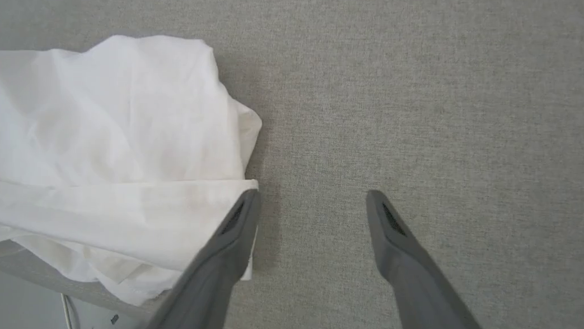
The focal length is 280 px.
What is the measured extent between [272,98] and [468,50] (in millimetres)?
139

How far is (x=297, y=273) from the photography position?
0.184 metres

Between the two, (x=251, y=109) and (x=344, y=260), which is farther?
(x=251, y=109)

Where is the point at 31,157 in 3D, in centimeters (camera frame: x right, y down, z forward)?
(-19.6, -0.5, 21.6)

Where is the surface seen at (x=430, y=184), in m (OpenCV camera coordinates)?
(0.086, 0.012, 0.165)

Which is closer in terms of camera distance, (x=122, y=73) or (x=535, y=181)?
(x=535, y=181)

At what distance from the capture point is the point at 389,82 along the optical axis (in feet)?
0.602

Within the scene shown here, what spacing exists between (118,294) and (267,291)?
0.352ft

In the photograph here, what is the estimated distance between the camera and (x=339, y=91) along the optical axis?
191 mm

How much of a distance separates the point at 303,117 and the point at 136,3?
209mm

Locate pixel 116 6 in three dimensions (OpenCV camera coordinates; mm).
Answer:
(-171, -154, 274)

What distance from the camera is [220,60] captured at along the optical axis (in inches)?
8.72

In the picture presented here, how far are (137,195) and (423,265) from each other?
0.175 meters

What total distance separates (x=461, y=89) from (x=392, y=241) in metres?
0.141

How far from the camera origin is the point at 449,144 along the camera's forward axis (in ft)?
0.544

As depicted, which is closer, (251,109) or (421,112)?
(421,112)

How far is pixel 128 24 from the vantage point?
26.0 cm

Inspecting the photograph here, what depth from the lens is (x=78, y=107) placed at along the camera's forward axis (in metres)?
0.219

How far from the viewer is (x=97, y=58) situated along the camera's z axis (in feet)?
0.679

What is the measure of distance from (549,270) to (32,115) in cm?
36.6

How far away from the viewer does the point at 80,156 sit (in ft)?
0.667
